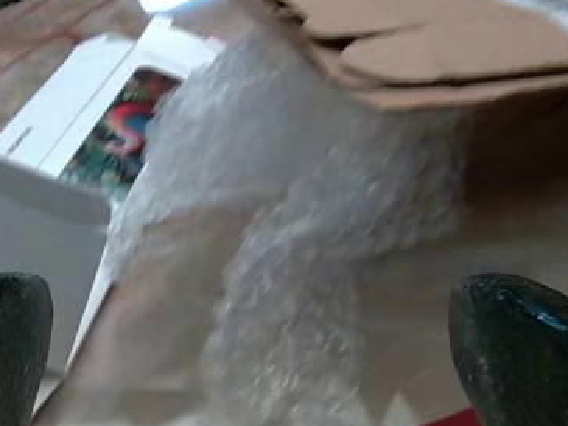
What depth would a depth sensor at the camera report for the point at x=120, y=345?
23.7 cm

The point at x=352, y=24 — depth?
23.3 cm

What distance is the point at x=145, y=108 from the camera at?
37.1 cm

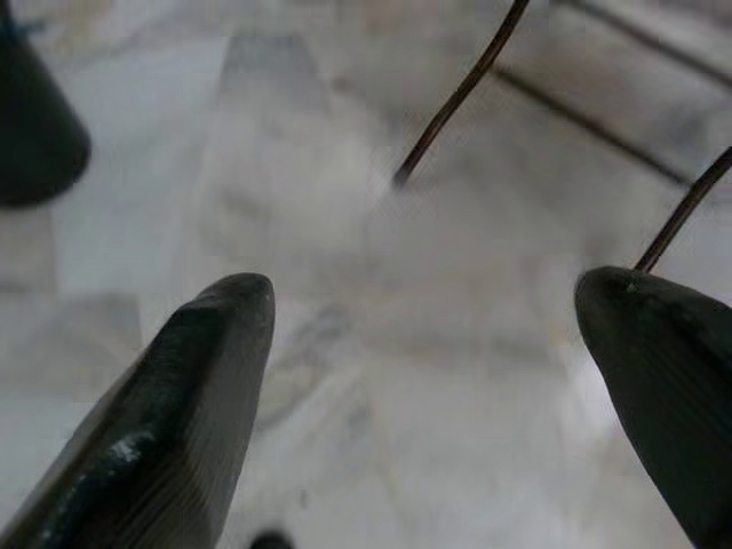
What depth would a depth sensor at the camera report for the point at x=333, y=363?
75.4 cm

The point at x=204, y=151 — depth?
88.1 cm

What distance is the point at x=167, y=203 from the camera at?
85.5 cm

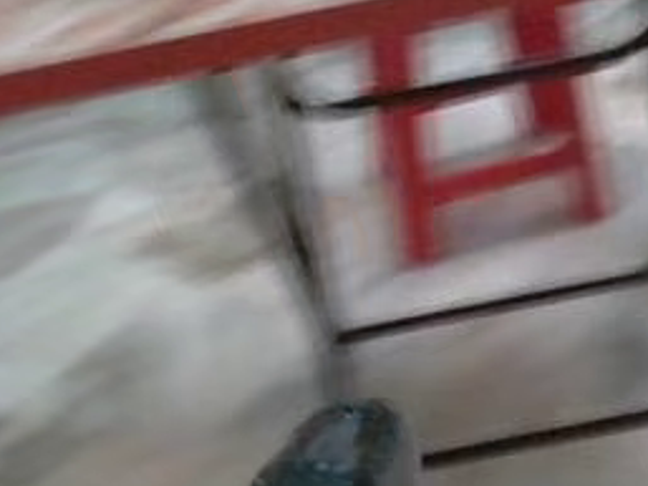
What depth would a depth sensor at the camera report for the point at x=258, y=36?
46.3 cm

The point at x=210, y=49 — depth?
46.5 cm

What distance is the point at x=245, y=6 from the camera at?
47.6 cm

